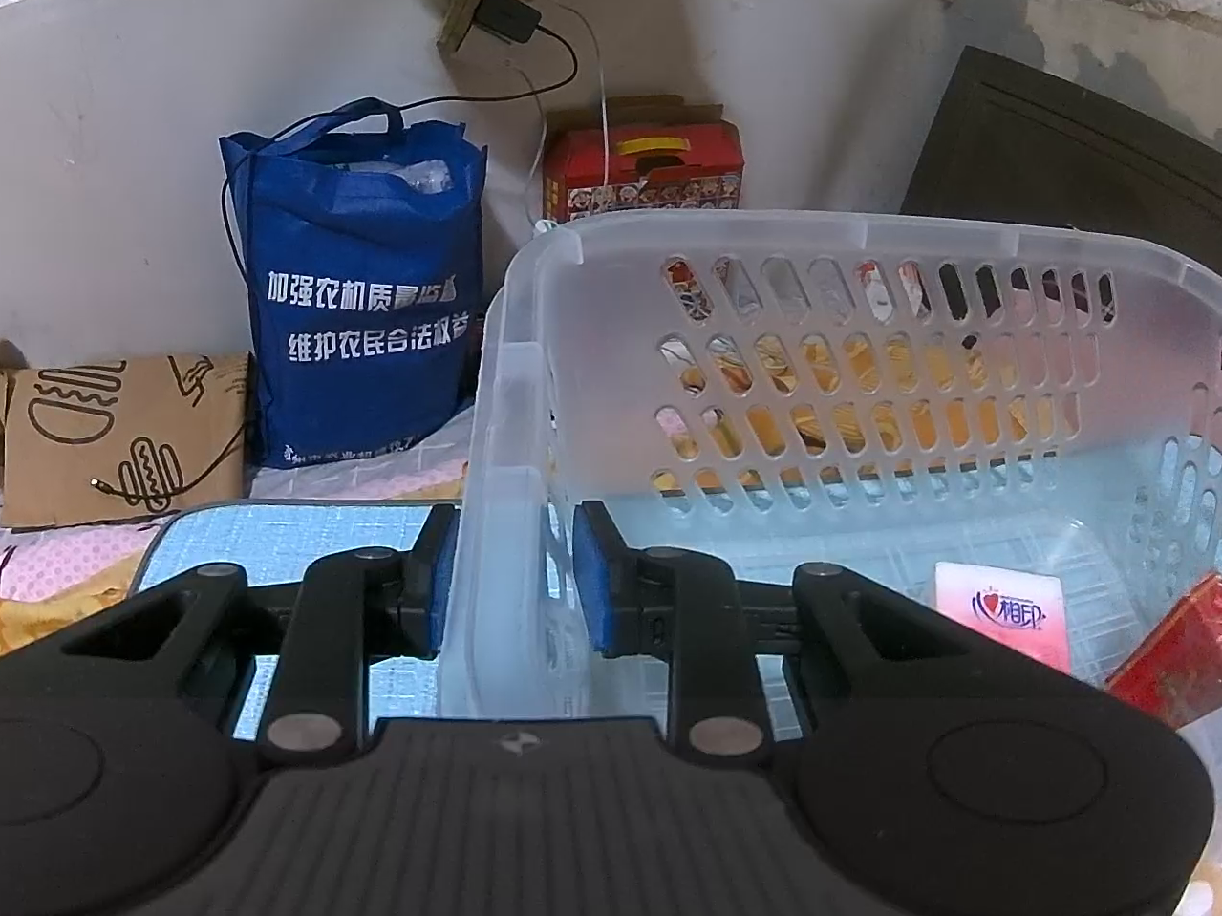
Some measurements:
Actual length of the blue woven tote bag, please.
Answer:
14.9 inches
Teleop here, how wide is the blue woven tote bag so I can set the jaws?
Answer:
9.7 inches
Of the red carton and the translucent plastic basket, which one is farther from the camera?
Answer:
The red carton
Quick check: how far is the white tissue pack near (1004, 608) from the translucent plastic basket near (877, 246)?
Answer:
5.0 inches
